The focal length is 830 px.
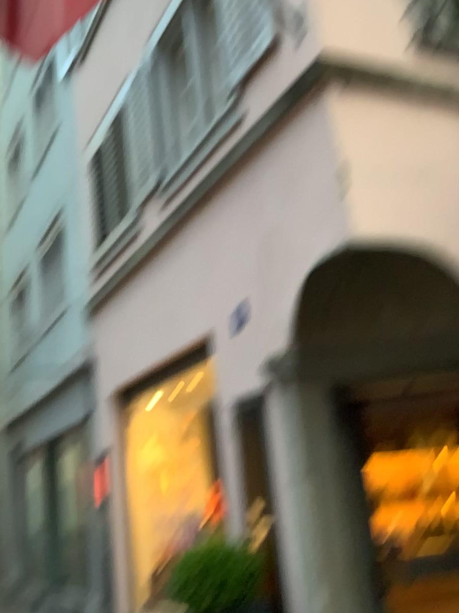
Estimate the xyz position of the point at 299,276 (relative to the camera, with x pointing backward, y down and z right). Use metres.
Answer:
(-4.68, -0.17, 0.40)

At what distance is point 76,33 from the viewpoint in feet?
13.2

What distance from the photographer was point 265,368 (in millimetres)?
4953

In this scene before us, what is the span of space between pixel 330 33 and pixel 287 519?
8.96ft

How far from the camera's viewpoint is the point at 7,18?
158 inches

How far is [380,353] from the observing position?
488cm

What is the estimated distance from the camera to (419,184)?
450 cm

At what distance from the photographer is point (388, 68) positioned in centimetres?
460

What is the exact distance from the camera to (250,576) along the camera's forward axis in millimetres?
4864

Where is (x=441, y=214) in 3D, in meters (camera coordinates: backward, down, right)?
(-4.52, -0.51, 1.18)

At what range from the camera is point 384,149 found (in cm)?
446

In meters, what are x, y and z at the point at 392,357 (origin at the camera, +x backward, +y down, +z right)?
(-4.88, 0.30, 0.96)

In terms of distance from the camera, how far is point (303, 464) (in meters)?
4.75
